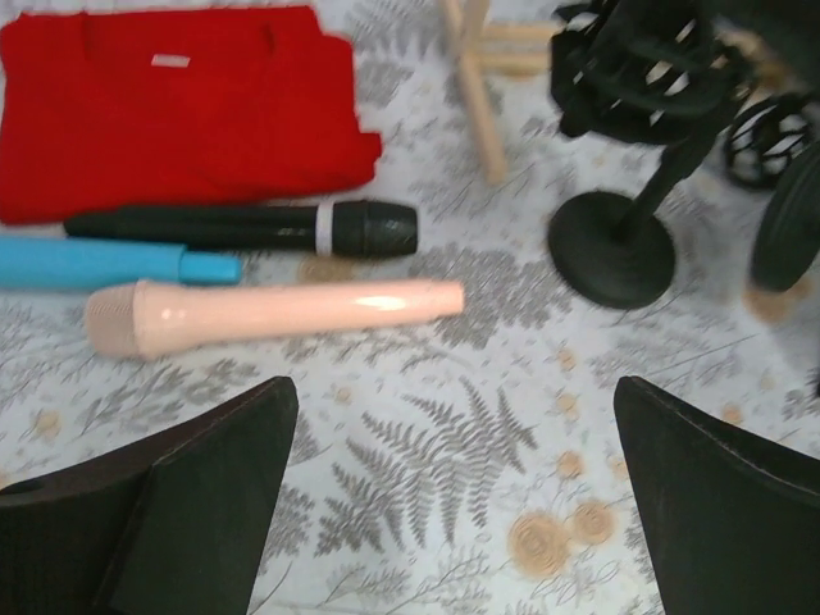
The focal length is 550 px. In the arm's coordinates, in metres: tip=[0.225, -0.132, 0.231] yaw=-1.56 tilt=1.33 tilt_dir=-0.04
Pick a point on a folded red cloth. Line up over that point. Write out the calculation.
Folded red cloth: at (171, 109)
Where the gripper would land: (394, 496)
Offset right in the picture ~ -0.184 m
Offset up in the picture ~ 0.265 m
Picture right, in the arm's axes = (cos(yaw), sin(yaw)) = (cos(-1.56), sin(-1.56)) = (0.011, -1.000)
Picture up, in the arm's axes = (-sin(yaw), cos(yaw)) = (1.000, 0.011)
Move = offset right * picture right + offset up * picture up = -0.184 * (0.011, -1.000) + 0.265 * (1.000, 0.011) = (0.263, 0.187) m
Goal = tip + move = (0.225, -0.132) + (0.263, 0.187) = (0.488, 0.055) m
Distance to move = sqrt(0.263**2 + 0.187**2) = 0.323 m
Lined up before moving (within 0.02 m)? 0.323 >= 0.02, so no
